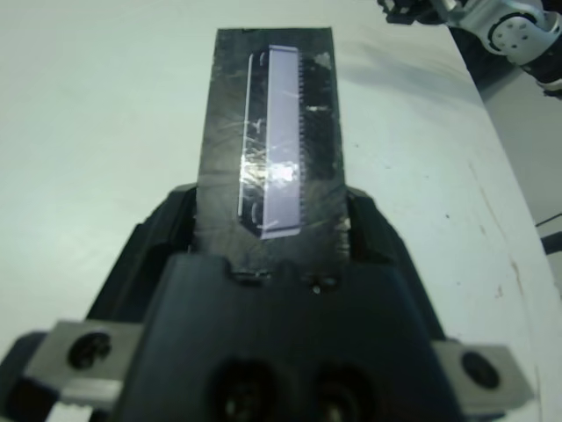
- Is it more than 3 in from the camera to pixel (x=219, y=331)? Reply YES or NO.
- NO
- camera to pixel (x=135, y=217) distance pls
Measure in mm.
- Approximately 144 mm
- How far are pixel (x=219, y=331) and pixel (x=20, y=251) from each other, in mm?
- Approximately 133 mm
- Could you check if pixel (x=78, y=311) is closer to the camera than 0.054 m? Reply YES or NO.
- NO
